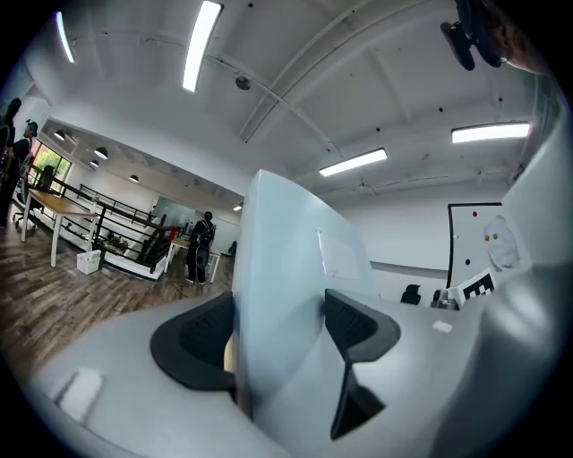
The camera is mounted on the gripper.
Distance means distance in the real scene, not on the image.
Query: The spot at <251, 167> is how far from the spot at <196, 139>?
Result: The direct distance between the spot at <196, 139> and the spot at <251, 167> works out to 135.5 cm.
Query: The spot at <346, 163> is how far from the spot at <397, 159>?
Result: The direct distance between the spot at <397, 159> and the spot at <346, 163> works out to 119.5 cm.
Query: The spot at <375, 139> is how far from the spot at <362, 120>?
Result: The direct distance between the spot at <362, 120> and the spot at <375, 139> works out to 46.9 cm.
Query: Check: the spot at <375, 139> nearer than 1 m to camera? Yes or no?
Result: No
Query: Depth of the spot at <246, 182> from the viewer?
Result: The spot at <246, 182> appears at a camera distance of 291.7 cm.
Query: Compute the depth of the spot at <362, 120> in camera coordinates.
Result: The spot at <362, 120> lies at roughly 170.5 cm from the camera.
